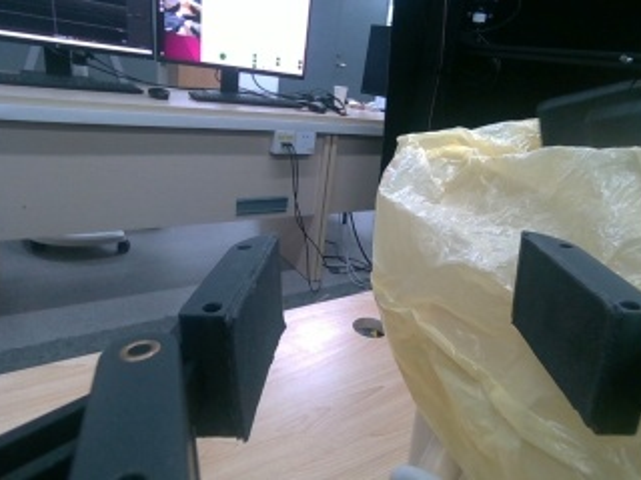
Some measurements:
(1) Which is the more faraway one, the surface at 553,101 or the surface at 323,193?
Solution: The surface at 323,193
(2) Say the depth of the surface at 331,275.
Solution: 6.5 ft
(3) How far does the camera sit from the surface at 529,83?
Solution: 4.2 ft
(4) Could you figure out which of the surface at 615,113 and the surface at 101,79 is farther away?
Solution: The surface at 101,79
